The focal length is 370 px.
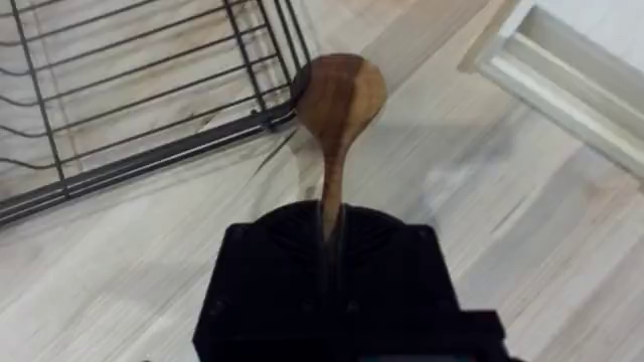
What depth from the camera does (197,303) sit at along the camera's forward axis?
293mm

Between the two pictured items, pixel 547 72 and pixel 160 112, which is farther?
pixel 160 112

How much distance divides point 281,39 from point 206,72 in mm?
70

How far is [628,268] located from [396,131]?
0.214 meters

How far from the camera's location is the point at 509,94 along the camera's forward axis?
0.312 m

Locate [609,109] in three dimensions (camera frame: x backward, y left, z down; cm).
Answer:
(-27.6, -21.2, -5.0)

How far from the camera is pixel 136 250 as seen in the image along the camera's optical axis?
0.978 ft

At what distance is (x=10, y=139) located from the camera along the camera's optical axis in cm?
30.9

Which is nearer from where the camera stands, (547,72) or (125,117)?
(547,72)

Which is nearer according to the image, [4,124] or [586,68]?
[586,68]

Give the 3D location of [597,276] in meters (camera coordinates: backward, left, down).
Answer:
(-0.293, -0.215, 0.080)

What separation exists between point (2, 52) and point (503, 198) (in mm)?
442

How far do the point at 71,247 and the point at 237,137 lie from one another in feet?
0.530

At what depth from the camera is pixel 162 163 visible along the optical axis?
304mm

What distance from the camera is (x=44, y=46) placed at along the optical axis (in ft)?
1.043

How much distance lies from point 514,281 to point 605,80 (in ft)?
0.551

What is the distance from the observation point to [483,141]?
30.7cm

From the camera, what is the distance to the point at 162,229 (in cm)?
30.0

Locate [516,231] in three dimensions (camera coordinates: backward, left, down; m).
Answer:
(-0.298, -0.153, 0.046)

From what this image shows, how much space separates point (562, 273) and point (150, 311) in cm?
33.0

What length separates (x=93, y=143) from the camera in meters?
0.308
